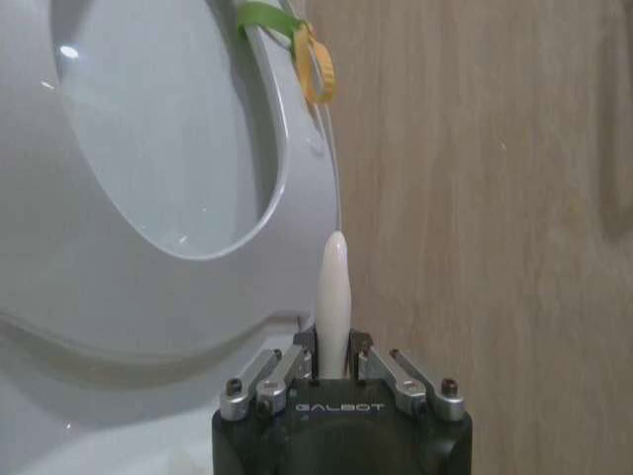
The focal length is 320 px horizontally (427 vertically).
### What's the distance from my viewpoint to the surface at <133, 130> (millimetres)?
The camera is separated from the surface at <133, 130> by 297 mm.

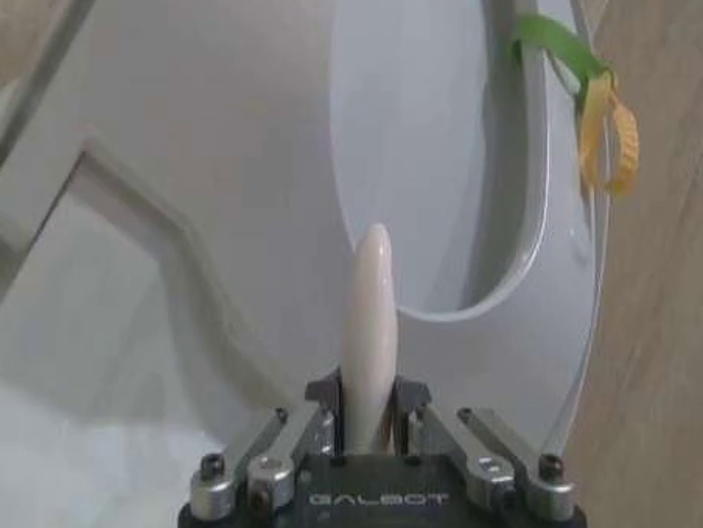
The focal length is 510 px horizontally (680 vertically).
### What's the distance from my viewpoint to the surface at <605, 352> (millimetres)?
The camera is separated from the surface at <605, 352> by 724 mm.

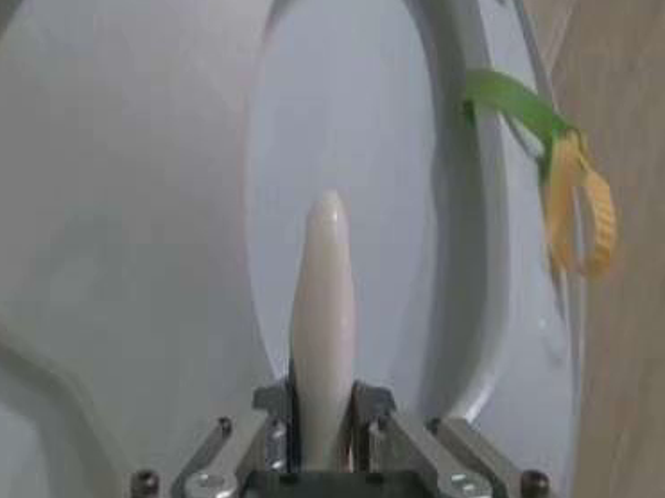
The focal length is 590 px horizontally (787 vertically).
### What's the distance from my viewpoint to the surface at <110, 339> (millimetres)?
The camera is separated from the surface at <110, 339> by 236 mm.

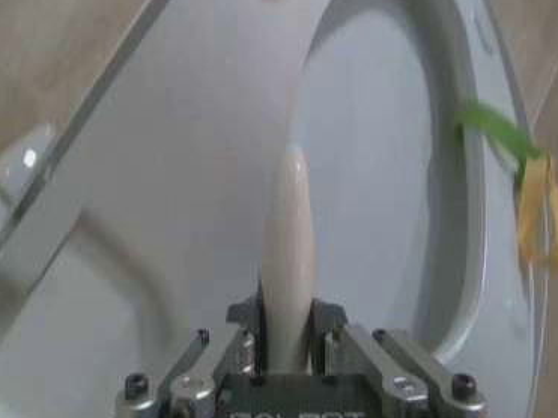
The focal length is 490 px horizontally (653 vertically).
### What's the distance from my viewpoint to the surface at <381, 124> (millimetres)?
The camera is separated from the surface at <381, 124> by 459 mm.

